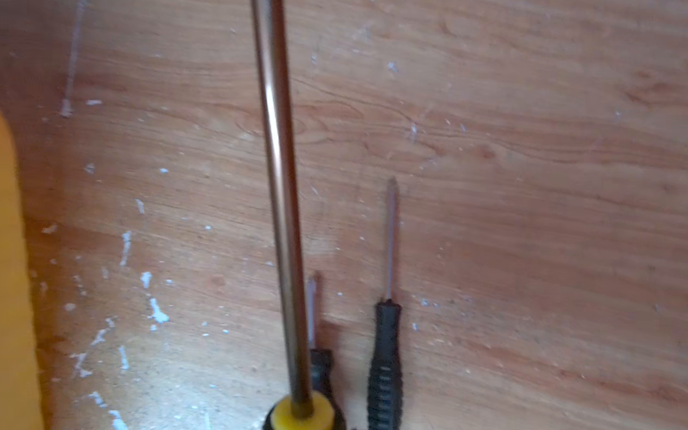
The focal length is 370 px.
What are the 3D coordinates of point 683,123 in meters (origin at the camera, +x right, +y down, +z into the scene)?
(0.208, -0.051, 0.251)

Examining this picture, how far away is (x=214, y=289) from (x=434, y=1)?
22.8 cm

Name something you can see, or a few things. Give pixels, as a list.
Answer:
- long screwdriver [281,154]

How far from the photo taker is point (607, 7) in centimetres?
26.6

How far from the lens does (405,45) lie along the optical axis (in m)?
0.256

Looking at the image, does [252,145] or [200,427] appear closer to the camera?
[200,427]

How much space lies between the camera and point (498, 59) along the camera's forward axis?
256 millimetres

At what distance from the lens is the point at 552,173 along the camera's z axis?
241mm

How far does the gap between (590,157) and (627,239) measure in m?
0.051

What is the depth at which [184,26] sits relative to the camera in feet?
0.833

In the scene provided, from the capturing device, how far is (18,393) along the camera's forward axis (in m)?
0.163

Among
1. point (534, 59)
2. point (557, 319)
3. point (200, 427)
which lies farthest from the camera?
point (534, 59)

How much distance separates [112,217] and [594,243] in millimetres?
299

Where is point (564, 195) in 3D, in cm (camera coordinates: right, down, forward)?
(13.3, -1.0, 23.9)

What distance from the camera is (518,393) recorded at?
0.700 ft

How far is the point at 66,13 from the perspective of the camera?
0.253 m

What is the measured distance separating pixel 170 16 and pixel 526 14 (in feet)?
0.785

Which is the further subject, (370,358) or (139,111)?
(139,111)
